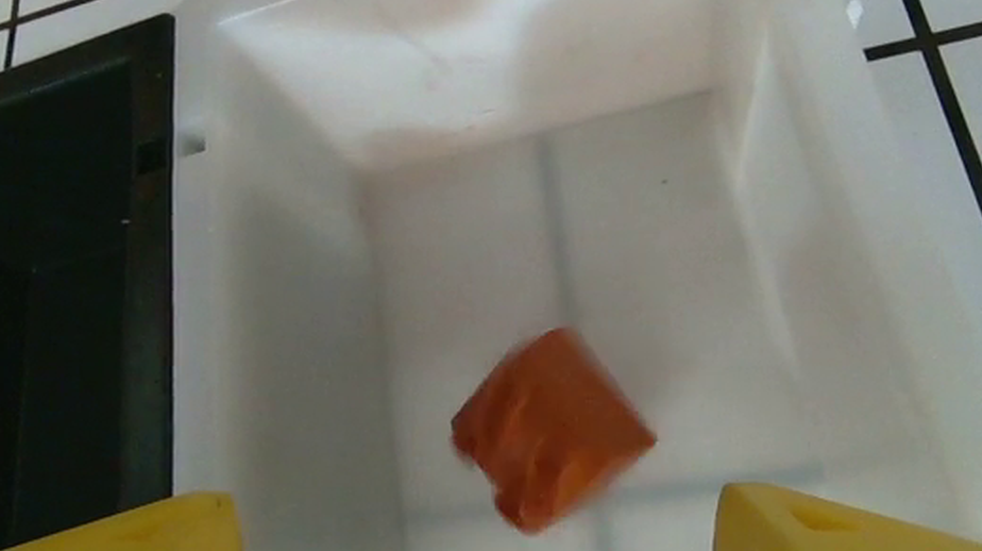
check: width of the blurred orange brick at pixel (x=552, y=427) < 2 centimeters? No.
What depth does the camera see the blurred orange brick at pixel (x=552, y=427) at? Approx. 16.0 centimeters.
